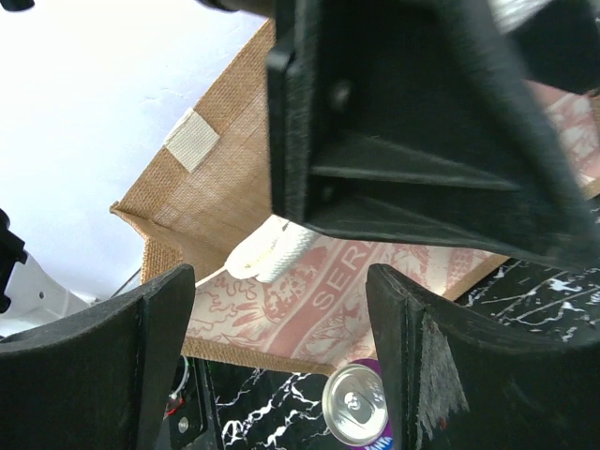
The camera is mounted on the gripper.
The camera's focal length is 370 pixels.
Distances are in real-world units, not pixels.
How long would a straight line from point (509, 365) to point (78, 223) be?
around 77.3 cm
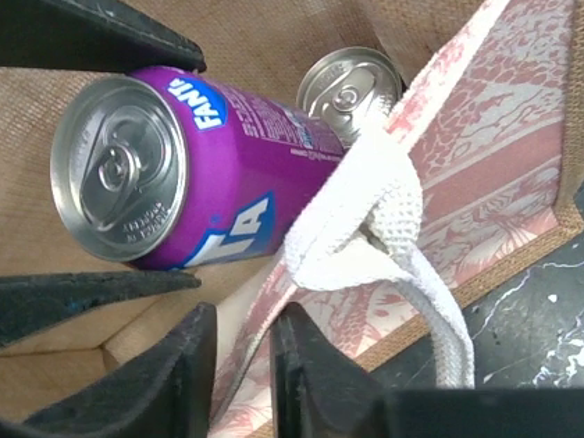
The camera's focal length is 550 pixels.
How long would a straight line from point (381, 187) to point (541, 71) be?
around 8.6 cm
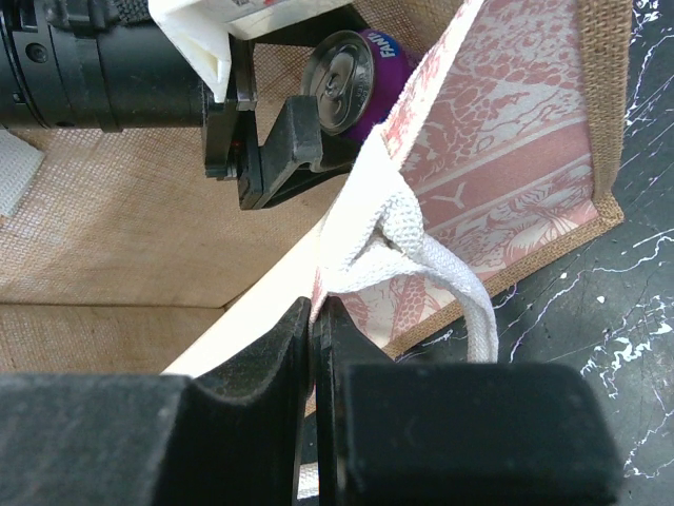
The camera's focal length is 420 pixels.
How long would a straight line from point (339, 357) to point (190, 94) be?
around 12.1 cm
